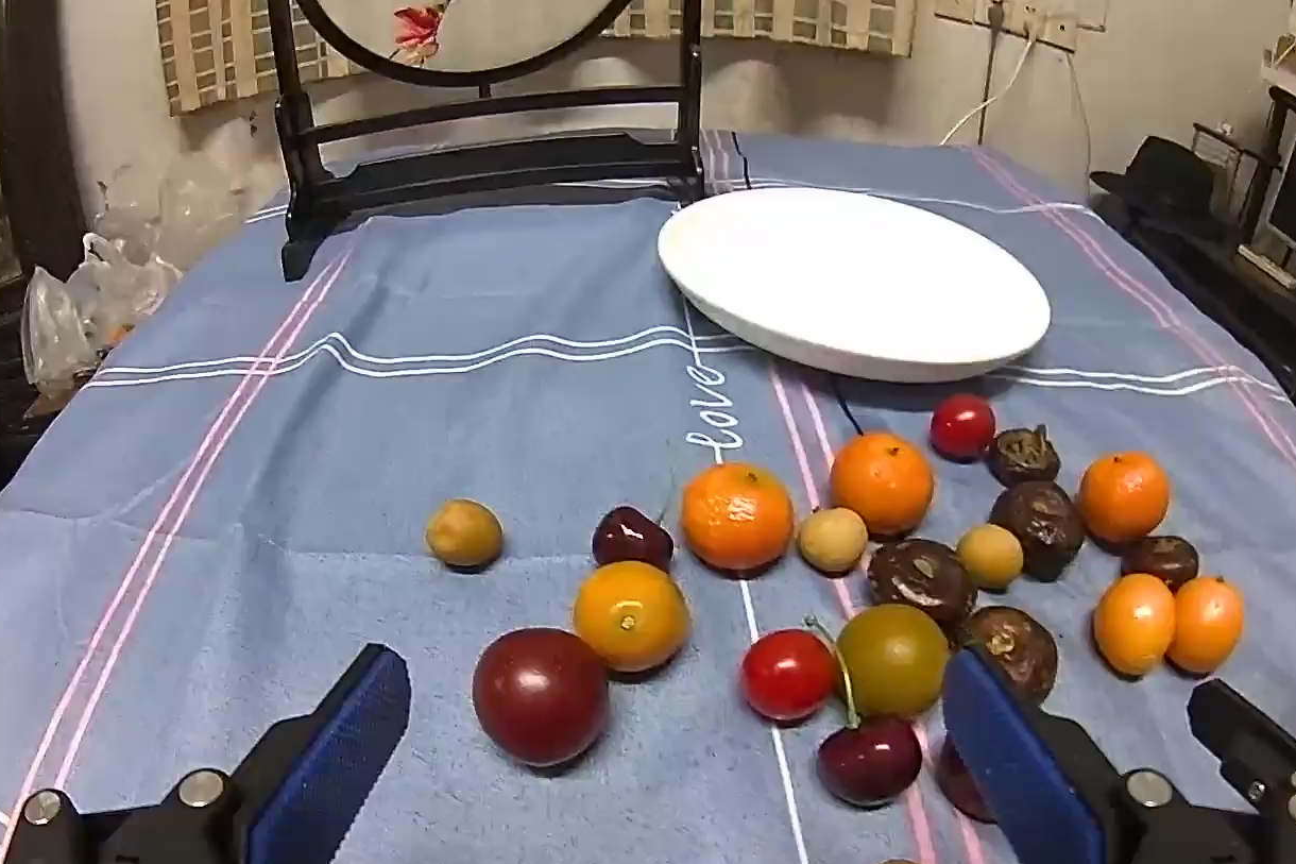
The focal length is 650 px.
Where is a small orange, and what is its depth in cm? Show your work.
Position in the image: (881, 477)
Endpoints: (842, 448), (924, 514)
Size in the image = sqrt((924 - 842)^2 + (514 - 448)^2) = 105 px
Actual size: about 4.3 cm
Depth = focal length * actual size / size in the image = 650 * 4.3 / 105 = 26.6 cm
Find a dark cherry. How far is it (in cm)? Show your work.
Position in the image: (627, 535)
Endpoints: (594, 534), (672, 539)
Size in the image = sqrt((672 - 594)^2 + (539 - 534)^2) = 78 px
Actual size: about 2.8 cm
Depth = focal length * actual size / size in the image = 650 * 2.8 / 78 = 23.3 cm
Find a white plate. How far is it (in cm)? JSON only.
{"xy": [863, 286], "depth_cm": 41.7}
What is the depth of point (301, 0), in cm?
34.4
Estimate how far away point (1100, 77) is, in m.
0.993
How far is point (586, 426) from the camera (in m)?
0.308
